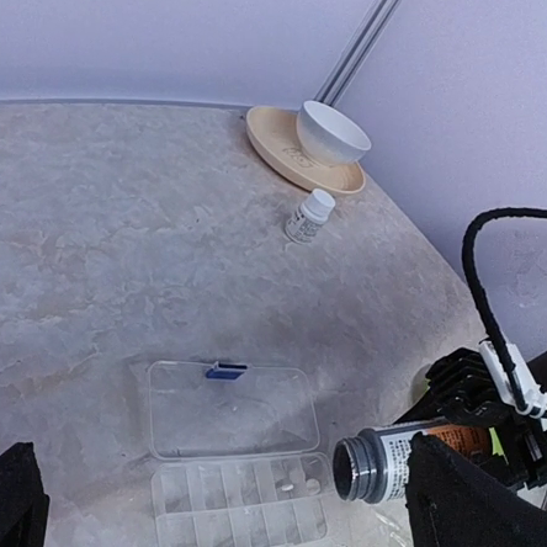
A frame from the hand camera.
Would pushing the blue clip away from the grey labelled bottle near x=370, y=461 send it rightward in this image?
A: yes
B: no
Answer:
B
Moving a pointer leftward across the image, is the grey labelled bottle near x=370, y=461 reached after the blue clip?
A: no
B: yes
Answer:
A
